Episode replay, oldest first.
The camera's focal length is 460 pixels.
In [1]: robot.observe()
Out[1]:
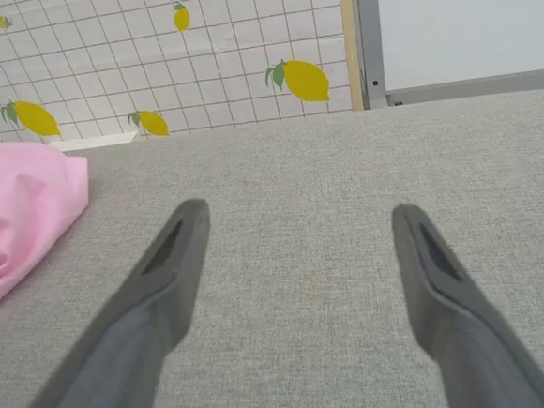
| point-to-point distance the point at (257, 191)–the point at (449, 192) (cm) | 11.7 |
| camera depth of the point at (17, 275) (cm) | 26.4 |
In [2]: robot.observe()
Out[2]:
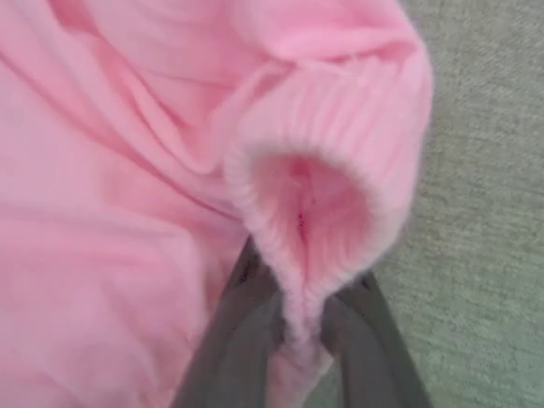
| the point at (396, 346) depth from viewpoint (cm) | 7.0 |
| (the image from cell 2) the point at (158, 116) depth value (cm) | 10.1 |
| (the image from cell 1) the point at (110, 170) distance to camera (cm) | 36.4 |
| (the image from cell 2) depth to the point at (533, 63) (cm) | 9.2 |
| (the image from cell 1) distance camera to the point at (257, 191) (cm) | 30.1 |
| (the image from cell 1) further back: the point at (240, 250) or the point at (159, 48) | point at (159, 48) |
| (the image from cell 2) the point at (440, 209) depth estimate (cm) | 9.3 |
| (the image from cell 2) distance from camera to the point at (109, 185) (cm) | 10.1 |
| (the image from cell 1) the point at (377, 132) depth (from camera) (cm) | 34.1 |
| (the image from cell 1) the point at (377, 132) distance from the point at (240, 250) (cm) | 15.1 |
